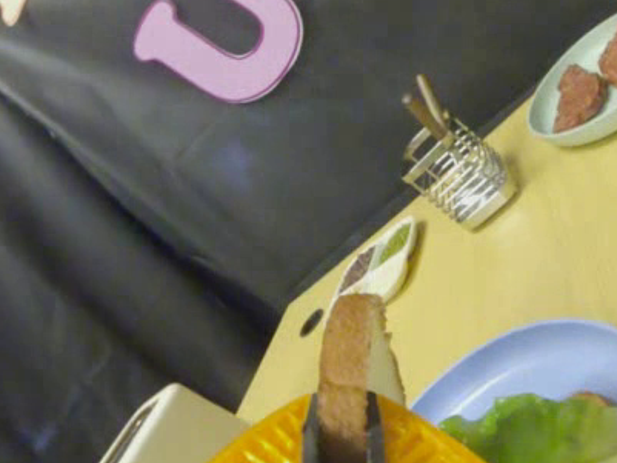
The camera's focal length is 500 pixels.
Relative to the camera, the pale blue plate at [570, 353] sits at a depth of 0.260 meters.
Seen from the camera, pixel [73, 94] lies at a depth of 1.125 meters.
Measured in 3D, the distance from pixel [30, 128] to the pale blue plate at [570, 353] is 1.297 meters.
Along the camera's viewing axis, pixel [123, 345] is 0.978 meters out.
In this image, pixel [243, 36] is behind pixel [543, 196] by roughly 0.446 meters.
In camera coordinates, pixel [251, 113] has a depth of 0.989 meters.
The estimated depth of pixel [30, 128] from the camera is 1.139 meters.
The camera depth at pixel [591, 288] is 0.301 meters.
